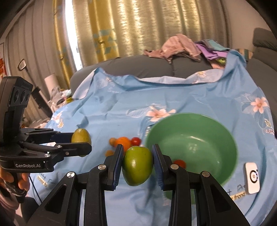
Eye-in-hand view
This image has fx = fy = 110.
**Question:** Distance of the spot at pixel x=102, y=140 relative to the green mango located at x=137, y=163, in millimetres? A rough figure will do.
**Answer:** approx. 275 millimeters

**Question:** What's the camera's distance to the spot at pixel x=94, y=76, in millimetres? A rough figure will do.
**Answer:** approx. 627 millimeters

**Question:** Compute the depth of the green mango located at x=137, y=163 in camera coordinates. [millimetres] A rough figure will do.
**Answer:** approx. 94 millimeters

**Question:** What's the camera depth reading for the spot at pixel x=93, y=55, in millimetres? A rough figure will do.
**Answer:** approx. 954 millimeters

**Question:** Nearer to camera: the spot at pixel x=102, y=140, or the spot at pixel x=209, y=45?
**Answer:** the spot at pixel x=102, y=140

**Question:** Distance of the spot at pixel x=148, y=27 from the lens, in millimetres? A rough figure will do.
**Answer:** approx. 747 millimeters

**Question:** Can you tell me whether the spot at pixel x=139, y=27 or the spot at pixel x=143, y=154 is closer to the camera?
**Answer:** the spot at pixel x=143, y=154

